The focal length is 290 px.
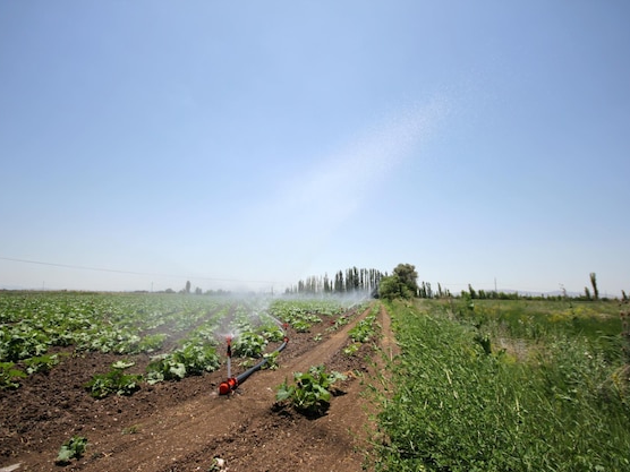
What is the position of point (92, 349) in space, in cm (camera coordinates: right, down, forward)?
(-847, 436, 1059)

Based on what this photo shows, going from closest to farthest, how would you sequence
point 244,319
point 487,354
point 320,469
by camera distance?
point 320,469, point 487,354, point 244,319

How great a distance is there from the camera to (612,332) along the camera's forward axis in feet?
35.8

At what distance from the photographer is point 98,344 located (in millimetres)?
10558

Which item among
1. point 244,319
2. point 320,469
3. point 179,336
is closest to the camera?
point 320,469

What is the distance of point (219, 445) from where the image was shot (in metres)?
4.46

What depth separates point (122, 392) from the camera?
6.48 metres

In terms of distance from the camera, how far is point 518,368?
21.6 feet

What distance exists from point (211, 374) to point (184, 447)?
4.15 m

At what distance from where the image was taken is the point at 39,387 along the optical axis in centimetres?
657

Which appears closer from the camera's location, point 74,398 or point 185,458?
point 185,458

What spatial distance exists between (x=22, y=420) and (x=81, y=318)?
15.3 meters

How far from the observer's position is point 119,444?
14.8 feet

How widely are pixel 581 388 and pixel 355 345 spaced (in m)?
6.81

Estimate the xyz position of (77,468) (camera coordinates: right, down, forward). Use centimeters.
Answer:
(-334, 329, 390)

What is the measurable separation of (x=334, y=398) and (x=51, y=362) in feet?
26.3

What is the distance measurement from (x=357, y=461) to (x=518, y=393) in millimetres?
2500

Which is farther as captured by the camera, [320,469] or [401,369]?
[401,369]

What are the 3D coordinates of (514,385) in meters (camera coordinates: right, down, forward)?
(3.34, 2.54, 4.98)

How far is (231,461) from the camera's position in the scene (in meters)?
4.07

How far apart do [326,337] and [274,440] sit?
1126cm

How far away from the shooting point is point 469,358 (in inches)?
279

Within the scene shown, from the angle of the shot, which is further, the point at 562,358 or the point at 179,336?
the point at 179,336
